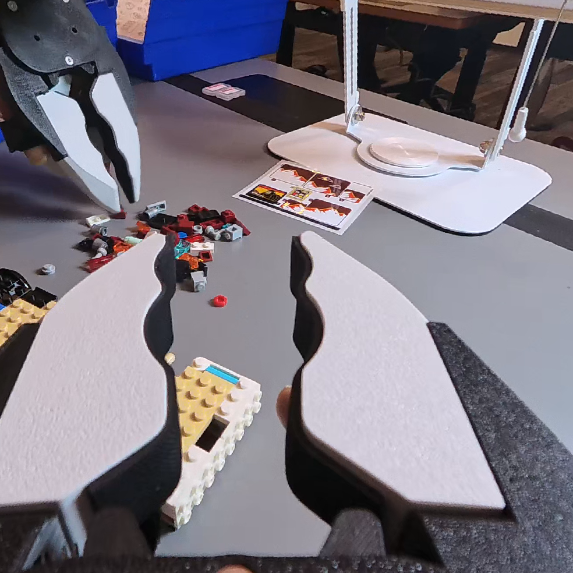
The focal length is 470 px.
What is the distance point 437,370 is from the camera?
0.09 m

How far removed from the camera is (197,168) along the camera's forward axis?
0.42 metres

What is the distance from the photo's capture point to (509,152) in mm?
502

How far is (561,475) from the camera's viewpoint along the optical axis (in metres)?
0.07

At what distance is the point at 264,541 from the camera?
0.18 metres

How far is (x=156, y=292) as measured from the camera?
9.9cm

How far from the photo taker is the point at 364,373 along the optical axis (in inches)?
3.34
